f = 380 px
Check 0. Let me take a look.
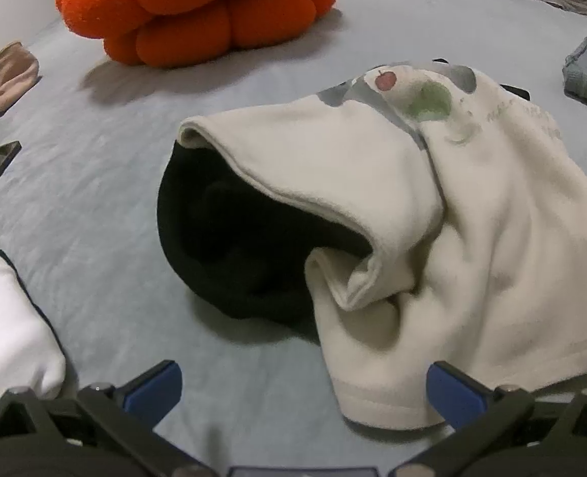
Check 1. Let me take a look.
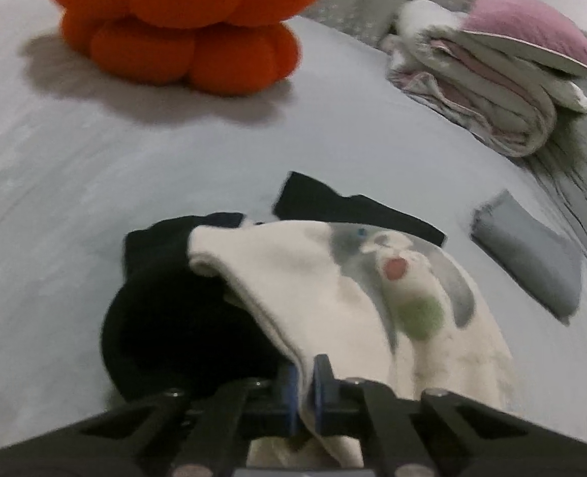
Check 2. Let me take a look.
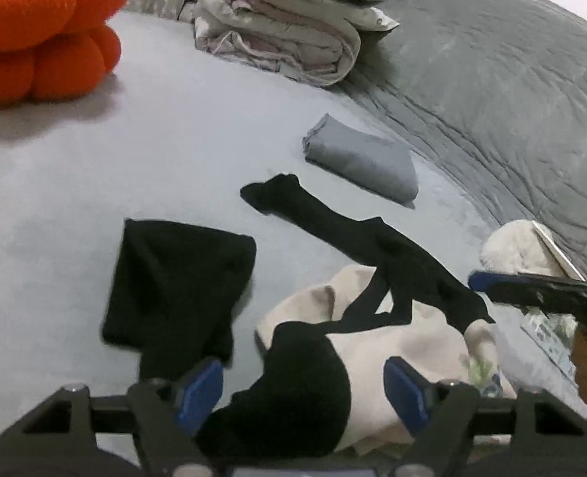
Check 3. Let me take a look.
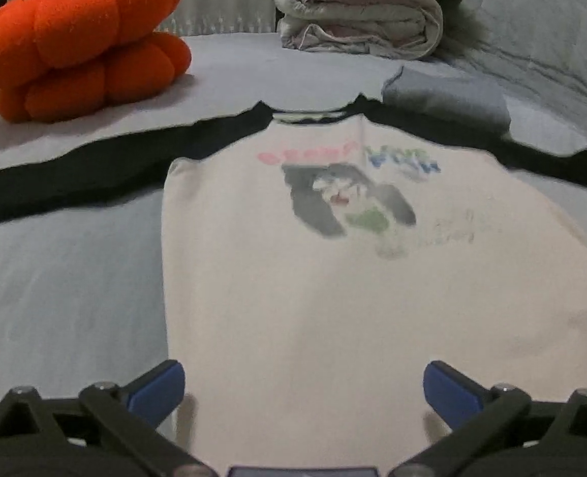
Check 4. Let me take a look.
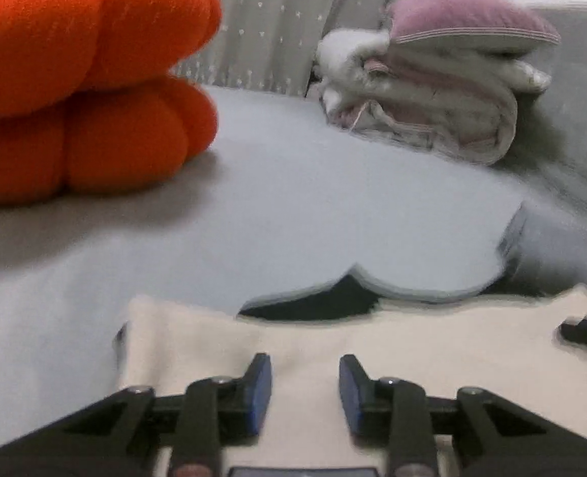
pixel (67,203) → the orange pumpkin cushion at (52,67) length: 4.8 inches
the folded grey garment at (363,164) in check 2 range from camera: 22.8 inches
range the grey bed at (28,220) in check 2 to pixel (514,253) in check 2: 26.3 inches
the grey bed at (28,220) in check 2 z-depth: 9.6 inches
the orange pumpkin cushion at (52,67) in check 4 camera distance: 7.6 inches
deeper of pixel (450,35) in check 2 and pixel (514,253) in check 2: Pixel (450,35) in check 2
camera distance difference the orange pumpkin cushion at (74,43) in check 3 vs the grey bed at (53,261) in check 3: 6.1 inches
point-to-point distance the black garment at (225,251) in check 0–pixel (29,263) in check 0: 7.0 inches
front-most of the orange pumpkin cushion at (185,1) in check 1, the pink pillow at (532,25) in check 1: The orange pumpkin cushion
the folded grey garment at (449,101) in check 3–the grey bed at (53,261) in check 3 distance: 20.3 inches
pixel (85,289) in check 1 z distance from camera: 7.8 inches
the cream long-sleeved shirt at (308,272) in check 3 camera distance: 8.5 inches
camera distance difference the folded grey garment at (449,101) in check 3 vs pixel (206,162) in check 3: 6.8 inches
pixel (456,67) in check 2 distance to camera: 36.6 inches
